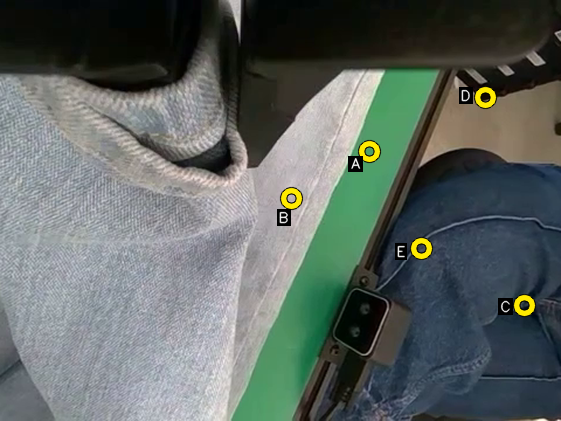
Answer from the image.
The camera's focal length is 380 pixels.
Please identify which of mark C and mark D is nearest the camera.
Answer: mark C
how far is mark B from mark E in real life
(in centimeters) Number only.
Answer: 14.0
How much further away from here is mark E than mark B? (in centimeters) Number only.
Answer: 6.6
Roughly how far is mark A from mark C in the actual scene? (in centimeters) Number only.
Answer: 27.7
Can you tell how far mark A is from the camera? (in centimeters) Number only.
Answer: 31.9
